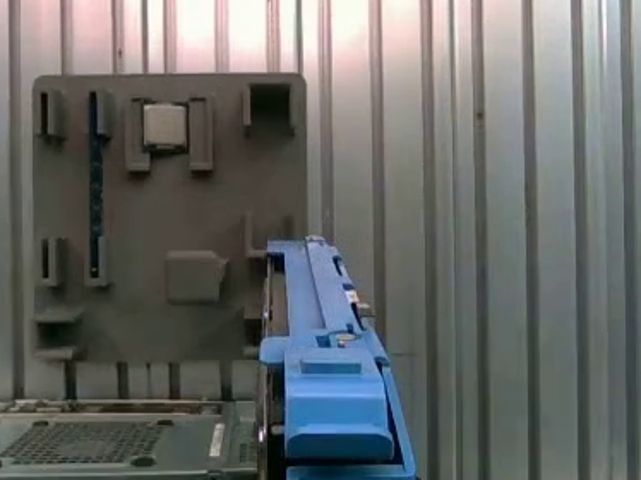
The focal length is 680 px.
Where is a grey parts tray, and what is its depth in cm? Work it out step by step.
Position in the image: (168, 177)
Edges: (168, 77), (171, 361)
Size in the image = √((171 − 168)² + (361 − 77)²) = 284 px
Real size ≈ 21.7 cm
Depth = focal length × real size ÷ size in the image = 680 × 21.7 ÷ 284 = 52.0 cm
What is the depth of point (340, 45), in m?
0.53
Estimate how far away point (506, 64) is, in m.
0.53
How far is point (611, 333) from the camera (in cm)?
53.4
